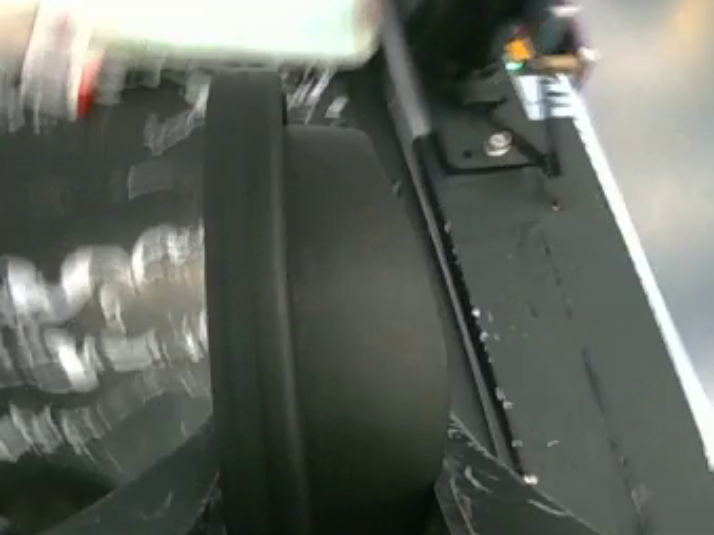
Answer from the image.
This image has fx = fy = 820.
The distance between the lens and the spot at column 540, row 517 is 8.4 cm.
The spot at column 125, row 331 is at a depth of 42.3 cm.
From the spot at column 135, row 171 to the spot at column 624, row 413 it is 31.5 cm.
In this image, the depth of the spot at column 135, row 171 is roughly 46.6 cm.
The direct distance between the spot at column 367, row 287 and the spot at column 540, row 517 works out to 3.2 cm.
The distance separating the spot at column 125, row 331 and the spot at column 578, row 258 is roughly 27.9 cm.
